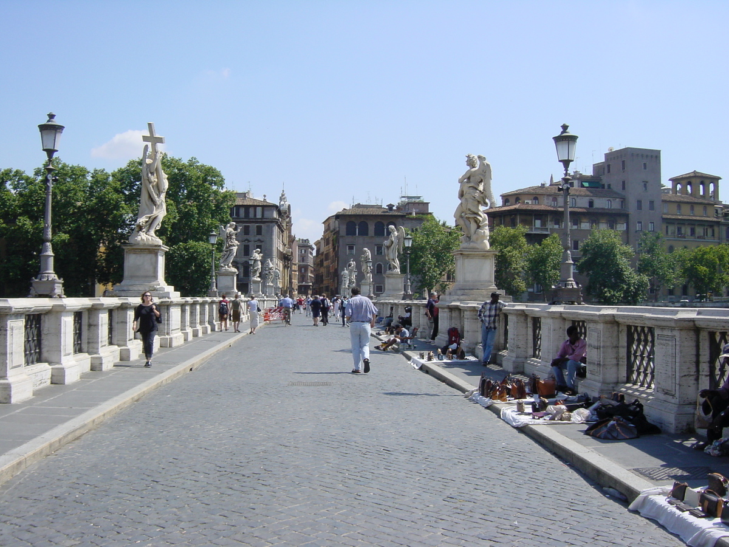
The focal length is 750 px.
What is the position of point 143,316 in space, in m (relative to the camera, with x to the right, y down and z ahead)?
(-4.24, 0.82, 14.37)

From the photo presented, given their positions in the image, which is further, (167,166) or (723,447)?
(167,166)

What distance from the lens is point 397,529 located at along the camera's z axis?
499 cm

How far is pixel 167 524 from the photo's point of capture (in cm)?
506

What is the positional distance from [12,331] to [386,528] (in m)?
6.75

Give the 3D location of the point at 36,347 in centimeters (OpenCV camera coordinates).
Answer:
(-489, 111, 1114)

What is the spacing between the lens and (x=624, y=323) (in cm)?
914

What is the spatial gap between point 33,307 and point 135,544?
671cm

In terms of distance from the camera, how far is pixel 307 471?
654cm

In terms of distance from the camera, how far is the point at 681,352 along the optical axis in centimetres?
758

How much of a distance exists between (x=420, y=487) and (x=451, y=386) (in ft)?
24.6

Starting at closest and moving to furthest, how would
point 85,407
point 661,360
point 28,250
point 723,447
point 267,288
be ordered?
1. point 723,447
2. point 661,360
3. point 85,407
4. point 28,250
5. point 267,288

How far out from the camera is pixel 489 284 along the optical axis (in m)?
20.0

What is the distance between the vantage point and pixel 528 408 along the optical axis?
998 cm

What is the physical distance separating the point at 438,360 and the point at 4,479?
12148 millimetres

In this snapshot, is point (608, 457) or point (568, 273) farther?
point (568, 273)

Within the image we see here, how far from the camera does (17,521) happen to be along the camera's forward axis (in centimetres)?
514

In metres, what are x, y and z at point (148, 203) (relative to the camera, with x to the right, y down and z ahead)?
(-5.57, -1.79, 19.31)

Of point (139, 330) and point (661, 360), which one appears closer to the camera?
point (661, 360)

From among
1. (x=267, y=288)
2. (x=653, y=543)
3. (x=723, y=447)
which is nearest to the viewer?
(x=653, y=543)

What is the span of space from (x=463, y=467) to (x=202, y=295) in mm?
54503

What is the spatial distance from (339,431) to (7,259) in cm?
5227

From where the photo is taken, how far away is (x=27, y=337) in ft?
35.0
